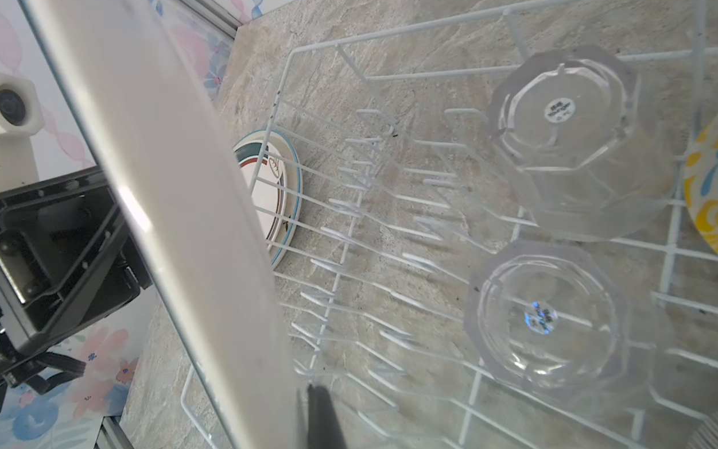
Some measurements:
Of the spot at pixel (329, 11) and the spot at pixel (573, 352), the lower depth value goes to the spot at pixel (573, 352).
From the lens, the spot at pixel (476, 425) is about 309 millimeters away.
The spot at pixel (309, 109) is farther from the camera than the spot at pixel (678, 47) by 221 millimeters.
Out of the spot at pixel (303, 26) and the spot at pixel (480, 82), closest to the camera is the spot at pixel (480, 82).
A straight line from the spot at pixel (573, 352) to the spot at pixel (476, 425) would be 149 millimeters long.
